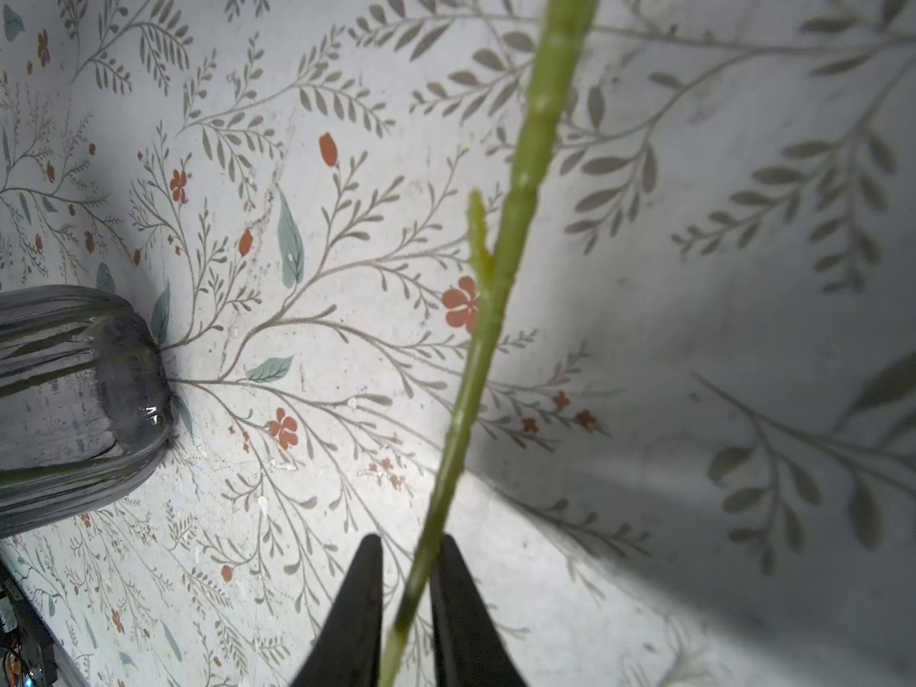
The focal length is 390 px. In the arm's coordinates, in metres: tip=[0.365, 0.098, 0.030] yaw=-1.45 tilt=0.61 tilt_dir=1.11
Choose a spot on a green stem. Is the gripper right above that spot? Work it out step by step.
Green stem: pixel (554, 55)
Spot straight below the gripper: (447, 514)
Gap right in the image ≈ 0.024 m
Gap up in the image ≈ 0.108 m
Image right, in the arm's axes = (cos(yaw), sin(yaw)) = (cos(-1.45), sin(-1.45)) = (0.121, -0.993)
Image up, in the arm's axes = (-sin(yaw), cos(yaw)) = (0.993, 0.121)
Move = gap right × image right + gap up × image up = 0.024 × (0.121, -0.993) + 0.108 × (0.993, 0.121) = (0.110, -0.011) m
New position = tip + move = (0.365, 0.098) + (0.110, -0.011) = (0.475, 0.087) m
Distance to move = √(0.110² + (-0.011)²) = 0.111 m
Lined up (within 0.02 m)? 0.111 ≥ 0.02, so no
